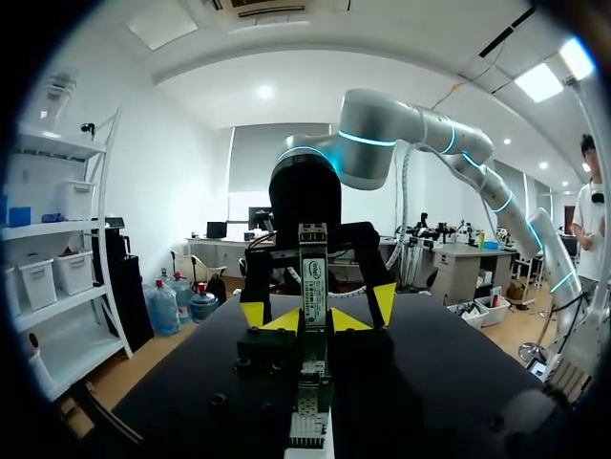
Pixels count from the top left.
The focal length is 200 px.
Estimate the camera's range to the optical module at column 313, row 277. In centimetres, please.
Roughly 10.2 cm.
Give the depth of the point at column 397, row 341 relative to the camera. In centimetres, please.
36.9 cm.
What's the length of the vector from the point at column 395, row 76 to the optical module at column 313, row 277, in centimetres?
Approximately 229.9 cm.
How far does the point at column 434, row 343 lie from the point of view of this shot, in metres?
About 0.333 m.
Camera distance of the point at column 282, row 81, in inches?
68.6 in or so.
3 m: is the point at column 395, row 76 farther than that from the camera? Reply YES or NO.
NO
